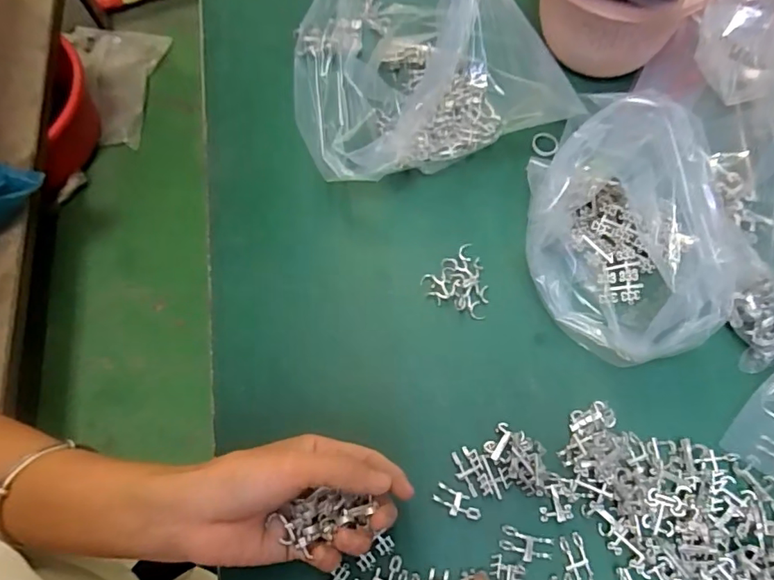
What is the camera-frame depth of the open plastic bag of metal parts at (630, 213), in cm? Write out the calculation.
Edge pixels: (626, 94), (626, 366)
Actual size across the line of sight ≈ 17.7 cm
Apparent size = 366 - 94 = 272 px
Focal length ≈ 510 px
Distance = focal length × actual size / apparent size = 510 × 17.7 / 272 = 33.2 cm
